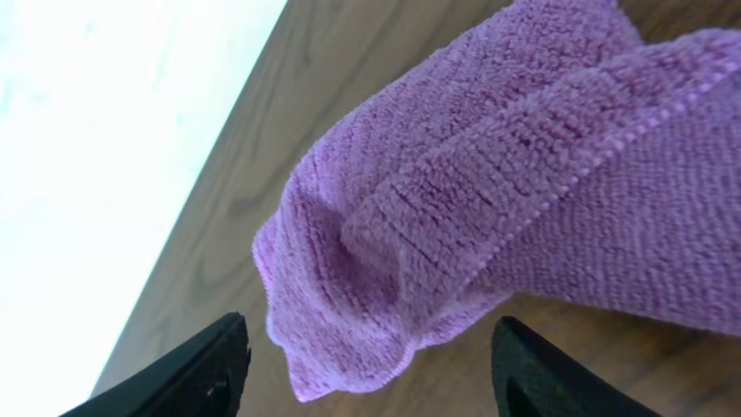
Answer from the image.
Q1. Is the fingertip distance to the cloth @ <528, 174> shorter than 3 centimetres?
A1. no

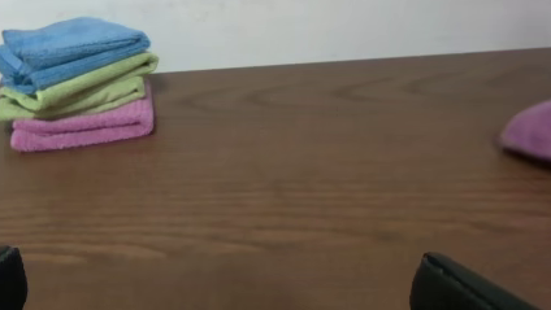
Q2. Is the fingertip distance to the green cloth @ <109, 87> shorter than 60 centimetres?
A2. yes

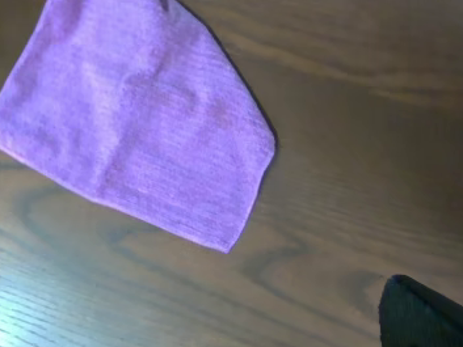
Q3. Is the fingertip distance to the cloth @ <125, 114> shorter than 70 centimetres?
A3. yes

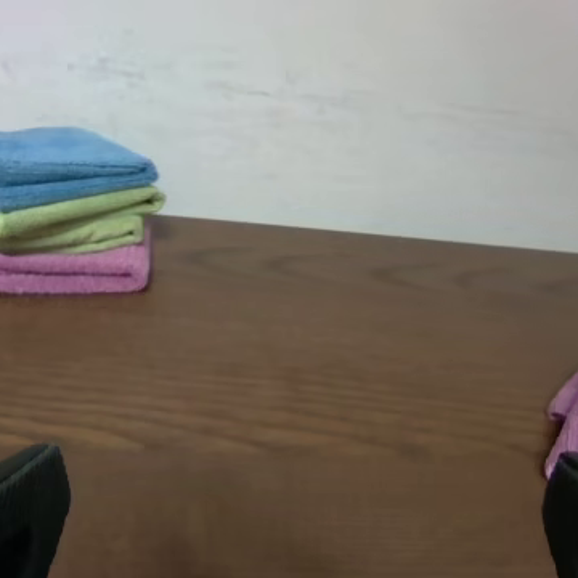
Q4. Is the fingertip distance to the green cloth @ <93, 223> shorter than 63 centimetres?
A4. yes

